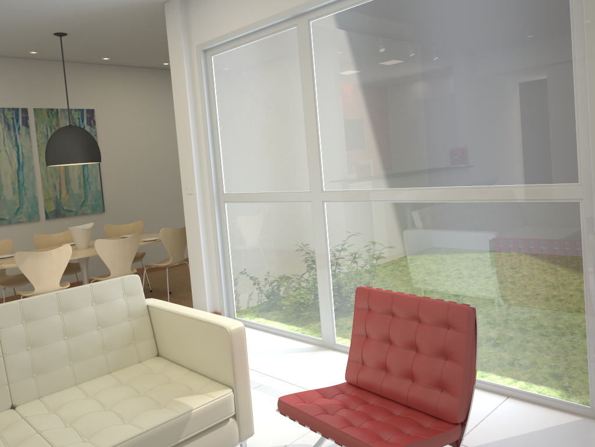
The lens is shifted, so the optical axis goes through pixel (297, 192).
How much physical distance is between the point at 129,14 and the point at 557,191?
449cm

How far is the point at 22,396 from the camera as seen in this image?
2.51 meters

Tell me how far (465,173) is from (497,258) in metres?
0.54

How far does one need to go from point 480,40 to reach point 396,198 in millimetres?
1135

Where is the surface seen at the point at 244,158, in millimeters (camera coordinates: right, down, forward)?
(-485, -314, 4695)

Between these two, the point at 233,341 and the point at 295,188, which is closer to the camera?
the point at 233,341

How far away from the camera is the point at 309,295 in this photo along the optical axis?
4.27 metres

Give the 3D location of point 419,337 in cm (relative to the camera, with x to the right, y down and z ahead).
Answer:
(57, 68, 243)

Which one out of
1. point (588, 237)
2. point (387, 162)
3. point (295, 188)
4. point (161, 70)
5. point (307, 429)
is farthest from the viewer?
point (161, 70)

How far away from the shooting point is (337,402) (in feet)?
7.99

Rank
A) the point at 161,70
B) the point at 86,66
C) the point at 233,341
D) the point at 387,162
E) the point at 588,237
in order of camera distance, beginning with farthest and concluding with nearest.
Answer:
the point at 161,70, the point at 86,66, the point at 387,162, the point at 588,237, the point at 233,341

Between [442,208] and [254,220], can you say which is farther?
[254,220]

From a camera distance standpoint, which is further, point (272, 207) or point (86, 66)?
point (86, 66)

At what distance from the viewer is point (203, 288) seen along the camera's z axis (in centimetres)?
510

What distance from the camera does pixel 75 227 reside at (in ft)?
20.0

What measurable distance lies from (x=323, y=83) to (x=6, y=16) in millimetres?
3429

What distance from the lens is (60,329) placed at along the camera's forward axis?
271 cm

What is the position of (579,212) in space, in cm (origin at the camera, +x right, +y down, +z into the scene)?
(150, 10, 274)

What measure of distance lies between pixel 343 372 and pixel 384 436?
158cm

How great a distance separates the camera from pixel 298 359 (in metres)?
3.97

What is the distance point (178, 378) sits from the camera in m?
2.72

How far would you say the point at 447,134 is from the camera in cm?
324

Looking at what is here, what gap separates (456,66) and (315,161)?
1331 millimetres
